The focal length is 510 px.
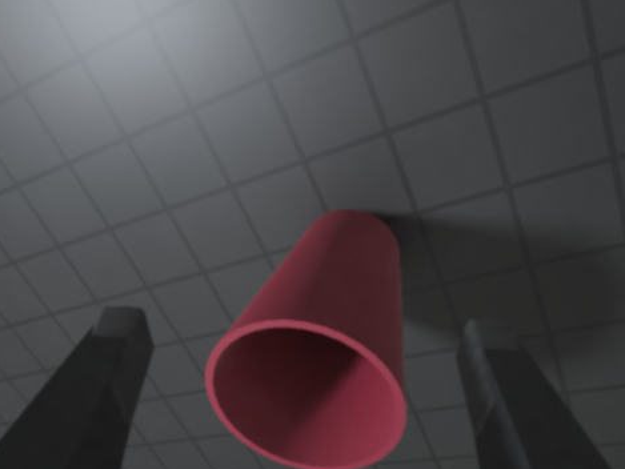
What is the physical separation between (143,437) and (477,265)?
0.992 ft

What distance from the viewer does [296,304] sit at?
181 mm

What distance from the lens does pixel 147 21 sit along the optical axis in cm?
25.0

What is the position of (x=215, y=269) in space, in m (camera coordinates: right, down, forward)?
(-0.059, 0.022, 0.311)

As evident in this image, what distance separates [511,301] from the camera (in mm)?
276

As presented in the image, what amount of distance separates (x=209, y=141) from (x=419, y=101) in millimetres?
109

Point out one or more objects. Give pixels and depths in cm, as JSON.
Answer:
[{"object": "cup", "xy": [316, 375], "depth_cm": 24.3}]

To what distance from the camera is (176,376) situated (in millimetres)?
365

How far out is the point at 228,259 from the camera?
30.5cm

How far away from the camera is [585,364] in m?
0.28

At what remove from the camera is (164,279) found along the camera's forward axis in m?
0.32

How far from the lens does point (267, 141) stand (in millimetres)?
265

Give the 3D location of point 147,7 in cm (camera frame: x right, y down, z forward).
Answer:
(-7.8, -10.7, 24.6)
